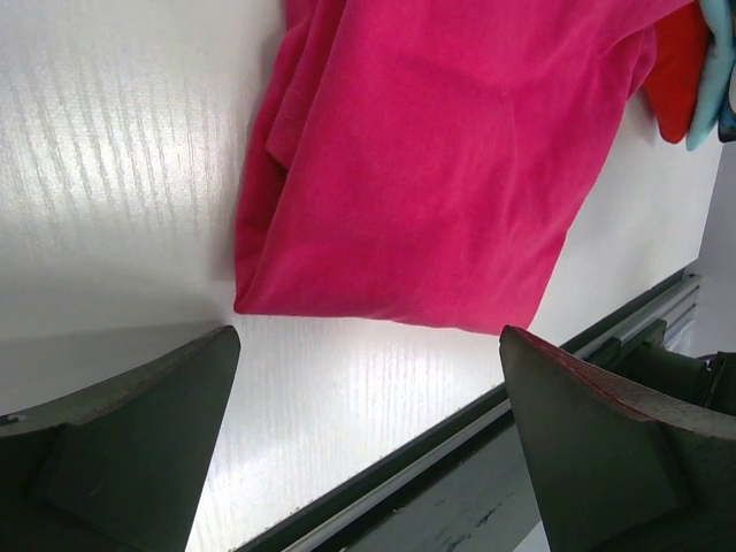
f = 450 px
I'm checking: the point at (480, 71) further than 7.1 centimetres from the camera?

Yes

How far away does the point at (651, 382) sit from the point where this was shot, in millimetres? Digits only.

445

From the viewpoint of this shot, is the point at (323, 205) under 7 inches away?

Yes

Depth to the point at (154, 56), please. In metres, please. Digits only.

0.115

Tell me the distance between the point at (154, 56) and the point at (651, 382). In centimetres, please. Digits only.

50.9

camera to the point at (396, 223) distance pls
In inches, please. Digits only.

6.0

